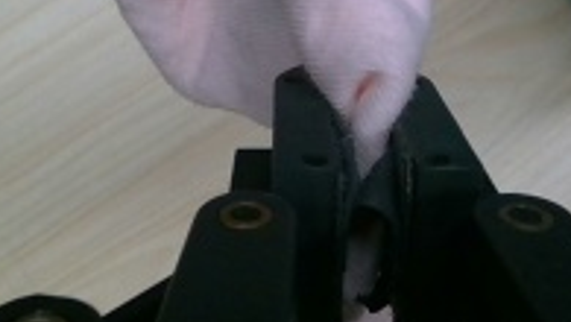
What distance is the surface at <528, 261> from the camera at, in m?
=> Approximately 0.066 meters.
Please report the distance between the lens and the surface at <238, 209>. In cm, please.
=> About 7.6 centimeters from the camera.
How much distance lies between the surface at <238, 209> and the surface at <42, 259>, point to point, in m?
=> I get 0.214 meters.
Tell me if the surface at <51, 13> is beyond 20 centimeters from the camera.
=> Yes
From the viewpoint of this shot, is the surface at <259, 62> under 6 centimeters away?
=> No
